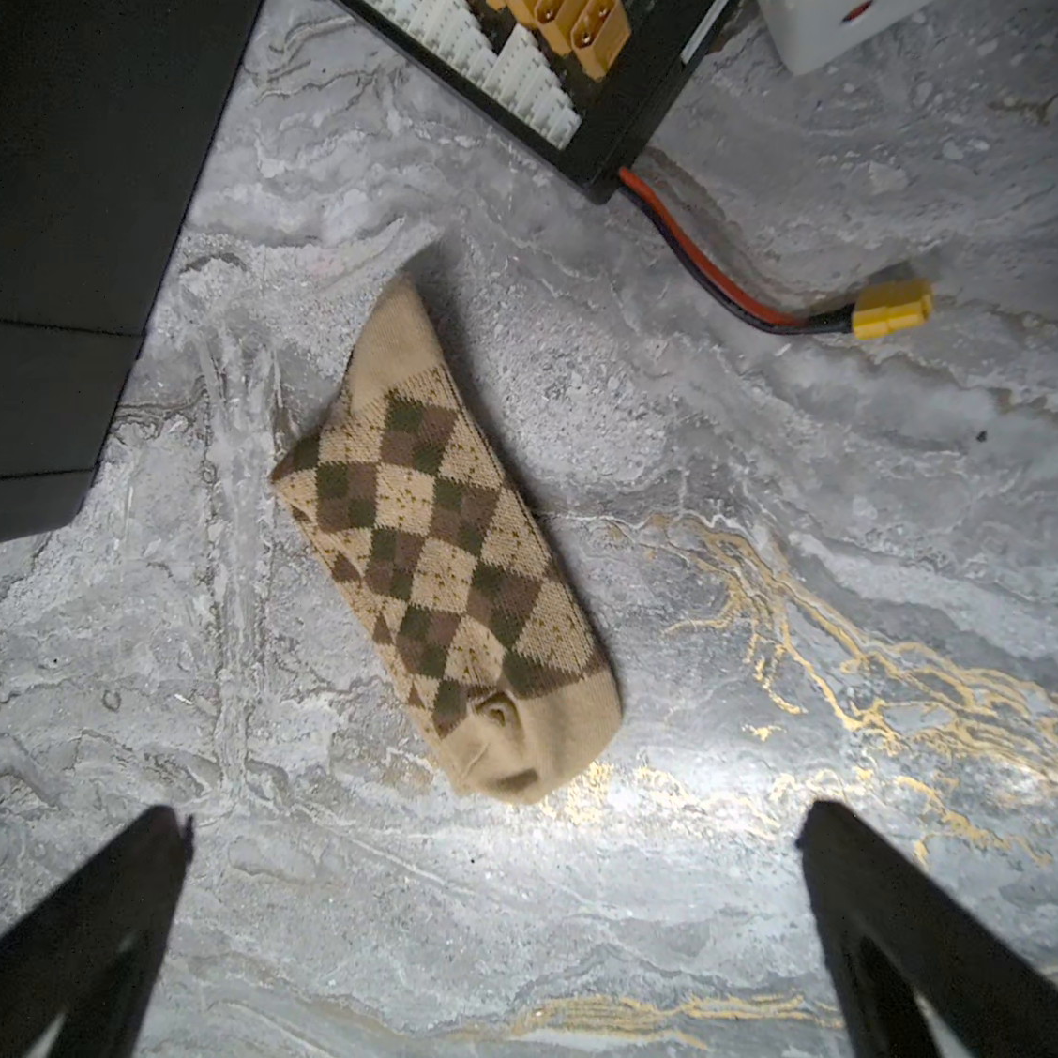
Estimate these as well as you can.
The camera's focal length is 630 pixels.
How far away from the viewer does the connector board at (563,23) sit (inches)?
In camera coordinates, the connector board at (563,23) has a depth of 7.3 in.
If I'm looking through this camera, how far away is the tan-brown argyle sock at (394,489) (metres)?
The z-distance from the camera to the tan-brown argyle sock at (394,489) is 0.234 m.
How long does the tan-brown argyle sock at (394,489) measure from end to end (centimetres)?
The overall length of the tan-brown argyle sock at (394,489) works out to 15.1 cm.
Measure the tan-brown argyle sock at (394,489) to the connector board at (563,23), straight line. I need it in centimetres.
A straight line from the tan-brown argyle sock at (394,489) to the connector board at (563,23) would be 14.9 cm long.
